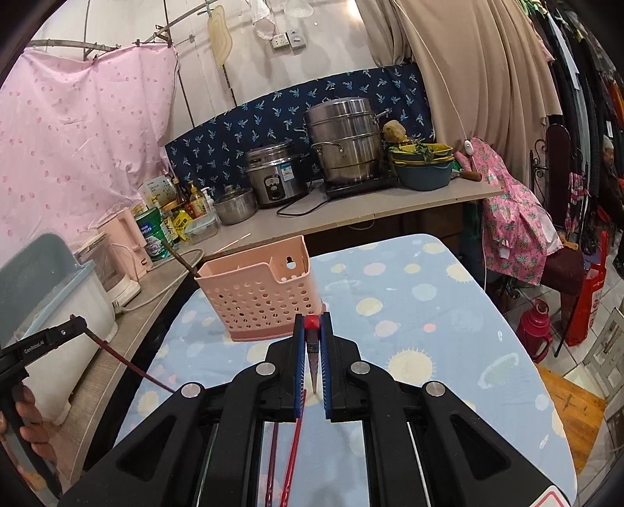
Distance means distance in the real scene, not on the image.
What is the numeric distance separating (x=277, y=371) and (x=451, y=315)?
0.349 m

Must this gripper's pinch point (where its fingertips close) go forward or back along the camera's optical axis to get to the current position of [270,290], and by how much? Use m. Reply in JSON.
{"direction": "forward", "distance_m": 0.234}

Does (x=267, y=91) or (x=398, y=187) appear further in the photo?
(x=267, y=91)

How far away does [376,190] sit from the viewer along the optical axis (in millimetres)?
877

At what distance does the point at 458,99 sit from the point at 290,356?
129.5 centimetres

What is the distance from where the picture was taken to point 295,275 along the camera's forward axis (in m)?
0.414

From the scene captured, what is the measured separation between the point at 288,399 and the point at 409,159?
0.823 metres

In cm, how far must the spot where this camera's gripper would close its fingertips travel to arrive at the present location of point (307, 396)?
21.8

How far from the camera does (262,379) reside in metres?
0.067

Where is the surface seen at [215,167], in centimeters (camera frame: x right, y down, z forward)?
(-54.8, -52.7, 119.5)

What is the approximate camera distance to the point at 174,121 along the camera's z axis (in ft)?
3.612

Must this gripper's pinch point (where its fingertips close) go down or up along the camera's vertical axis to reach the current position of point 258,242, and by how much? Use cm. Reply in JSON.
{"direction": "up", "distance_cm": 9.8}

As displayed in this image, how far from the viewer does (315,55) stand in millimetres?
950

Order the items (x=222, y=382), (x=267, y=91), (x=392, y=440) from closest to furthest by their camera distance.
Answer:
(x=392, y=440)
(x=222, y=382)
(x=267, y=91)

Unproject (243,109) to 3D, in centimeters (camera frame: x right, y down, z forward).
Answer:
(-35.5, -77.3, 101.4)

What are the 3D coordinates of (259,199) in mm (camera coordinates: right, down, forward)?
(-235, -271, 1013)

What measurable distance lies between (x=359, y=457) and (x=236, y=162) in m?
1.322

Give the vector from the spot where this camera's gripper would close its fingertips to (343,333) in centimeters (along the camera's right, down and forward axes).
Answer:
(4.6, 7.8, 24.6)

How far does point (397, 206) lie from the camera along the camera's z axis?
0.697 m

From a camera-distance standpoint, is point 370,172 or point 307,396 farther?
point 370,172

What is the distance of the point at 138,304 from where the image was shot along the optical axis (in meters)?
0.530

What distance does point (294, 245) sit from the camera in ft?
1.290

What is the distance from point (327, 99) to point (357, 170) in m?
0.491

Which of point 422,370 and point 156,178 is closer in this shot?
point 422,370

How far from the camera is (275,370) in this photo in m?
0.072

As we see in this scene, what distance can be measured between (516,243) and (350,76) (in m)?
1.068

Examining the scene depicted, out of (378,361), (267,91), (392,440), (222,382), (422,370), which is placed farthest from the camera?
(267,91)
